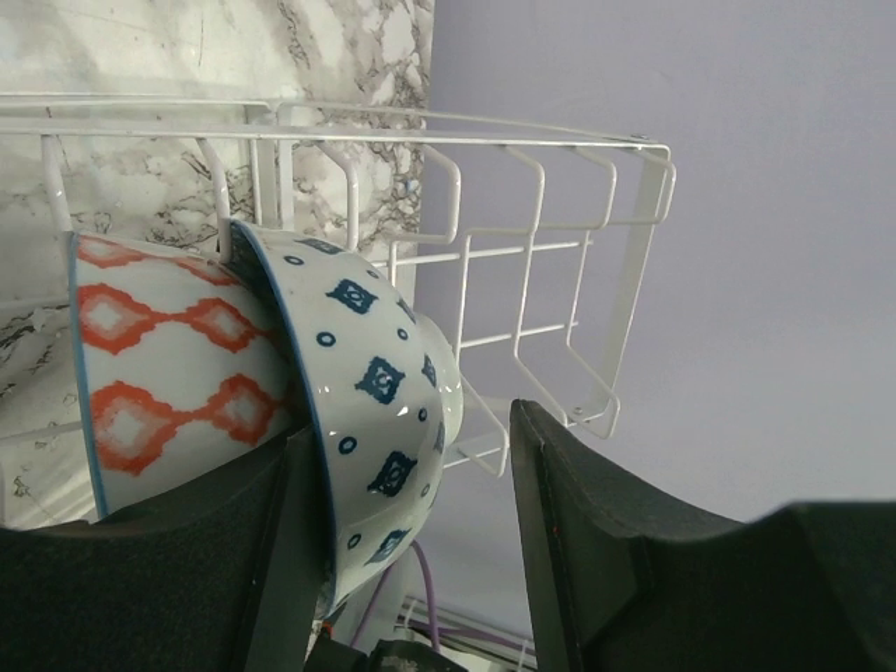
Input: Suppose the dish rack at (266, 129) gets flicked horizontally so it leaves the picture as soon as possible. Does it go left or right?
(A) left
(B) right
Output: (A) left
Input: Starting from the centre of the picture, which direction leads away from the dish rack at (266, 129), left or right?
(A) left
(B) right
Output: (B) right
